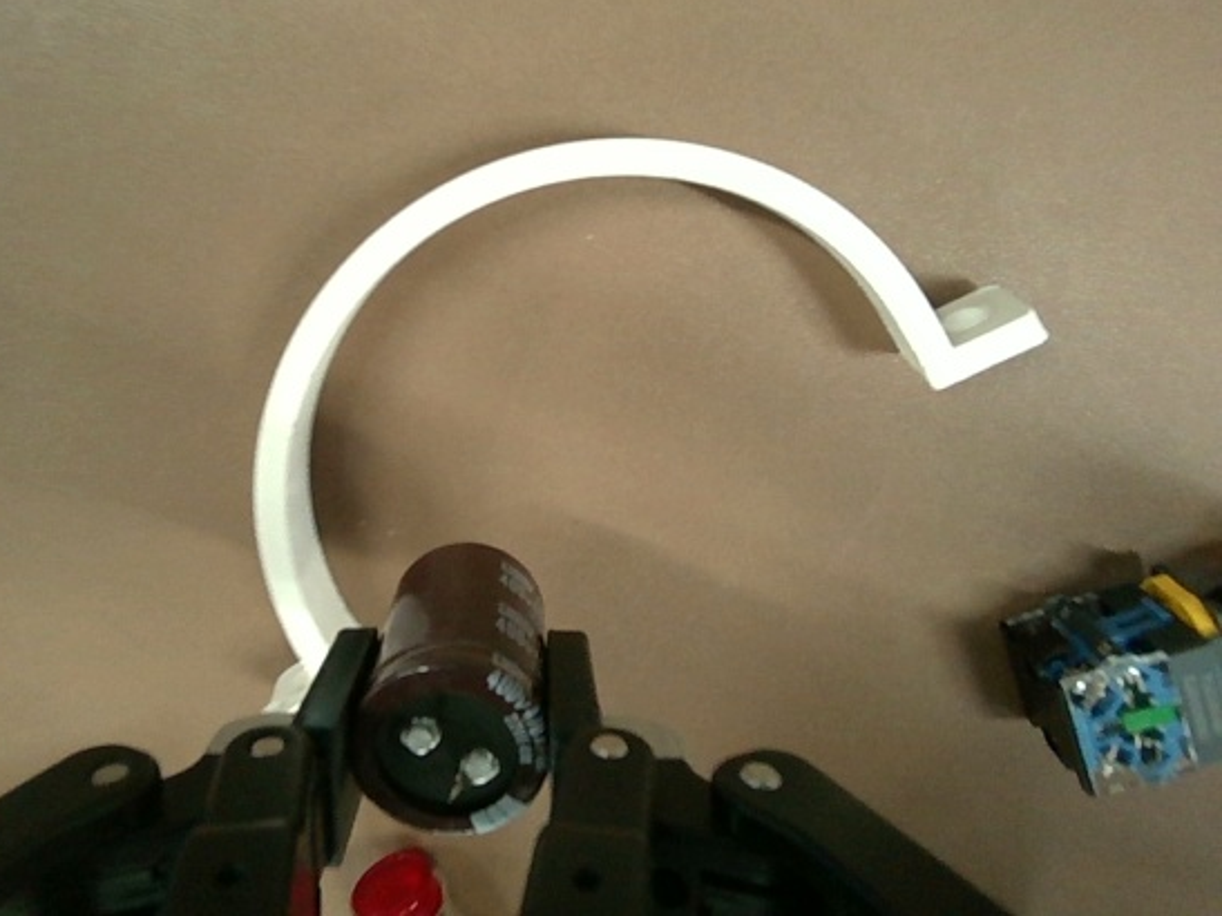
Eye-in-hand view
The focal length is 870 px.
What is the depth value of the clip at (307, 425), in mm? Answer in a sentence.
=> The distance between the lens and the clip at (307, 425) is 192 mm.
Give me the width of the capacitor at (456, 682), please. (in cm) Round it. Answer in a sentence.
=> The true width of the capacitor at (456, 682) is 3 cm.
